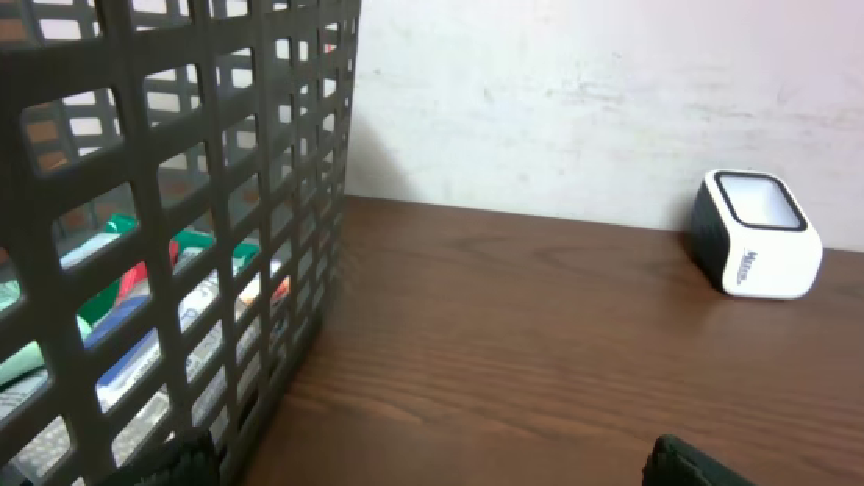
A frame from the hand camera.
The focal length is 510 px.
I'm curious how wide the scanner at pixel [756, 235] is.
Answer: 12.7 centimetres.
